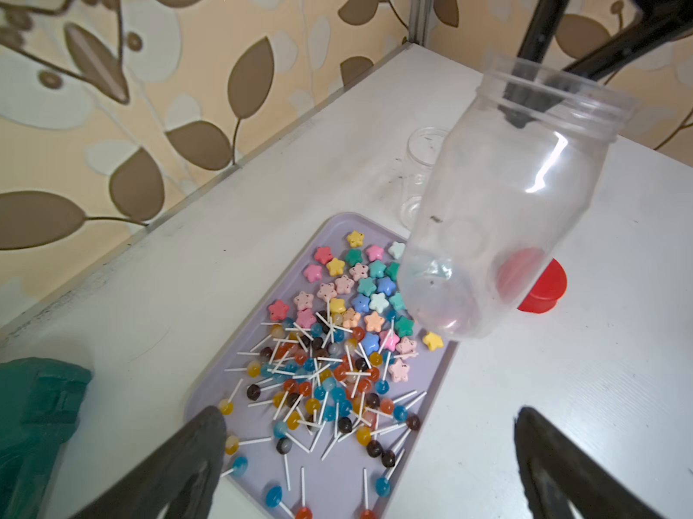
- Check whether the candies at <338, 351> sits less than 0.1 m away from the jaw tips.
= No
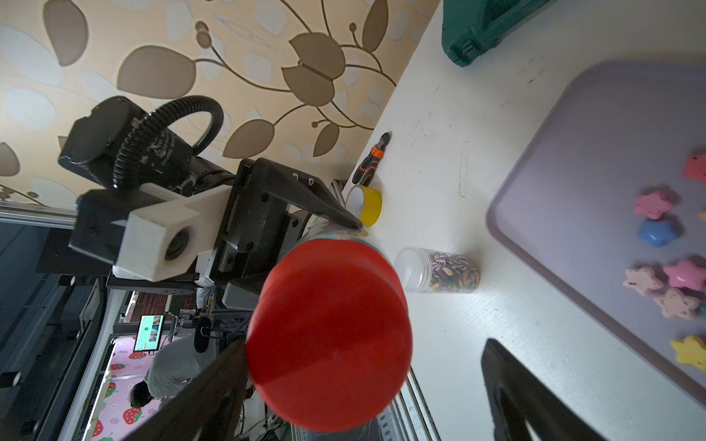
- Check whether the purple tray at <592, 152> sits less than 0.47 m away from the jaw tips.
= Yes
